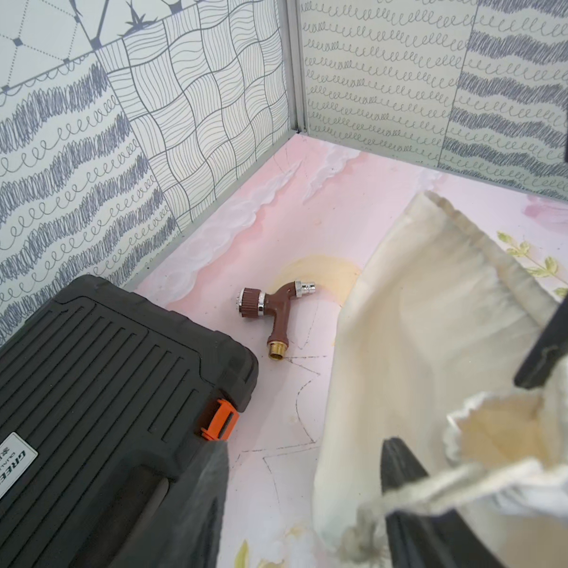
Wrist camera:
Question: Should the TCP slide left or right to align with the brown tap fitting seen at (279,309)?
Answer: I'm going with left.

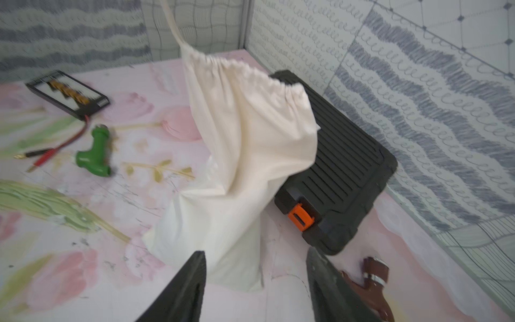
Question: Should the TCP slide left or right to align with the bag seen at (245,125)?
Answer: I'm going with left.

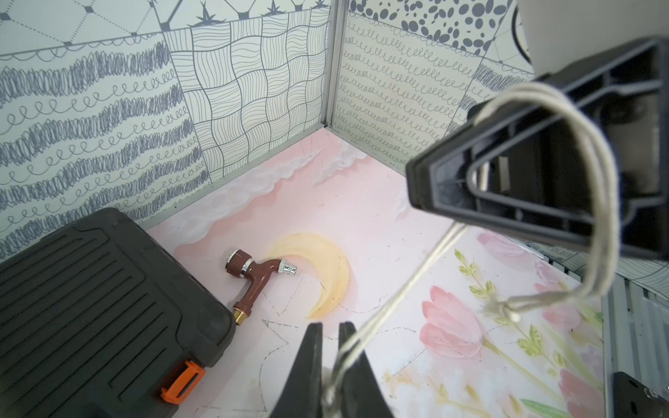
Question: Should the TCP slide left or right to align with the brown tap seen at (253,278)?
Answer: I'm going with left.

